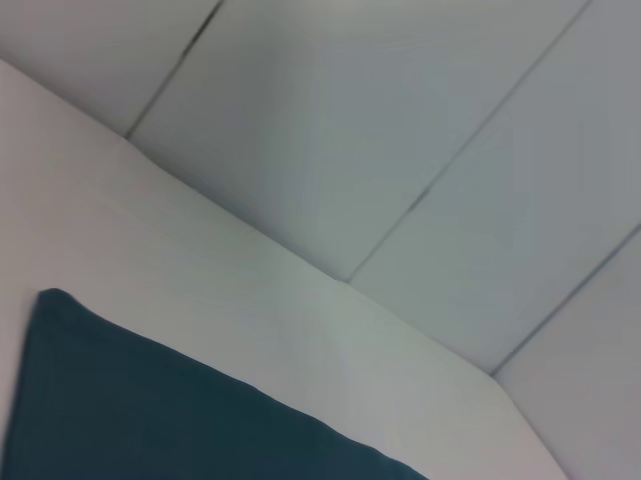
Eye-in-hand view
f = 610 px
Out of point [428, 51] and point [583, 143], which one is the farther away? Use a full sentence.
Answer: When point [428, 51] and point [583, 143] are compared by camera distance, the farther is point [583, 143].
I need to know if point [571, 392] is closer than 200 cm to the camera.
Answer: yes
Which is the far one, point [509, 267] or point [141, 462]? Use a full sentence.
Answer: Of point [509, 267] and point [141, 462], the one with the larger depth is point [509, 267].
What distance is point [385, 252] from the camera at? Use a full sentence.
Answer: Point [385, 252] lies at roughly 96.5 cm from the camera.
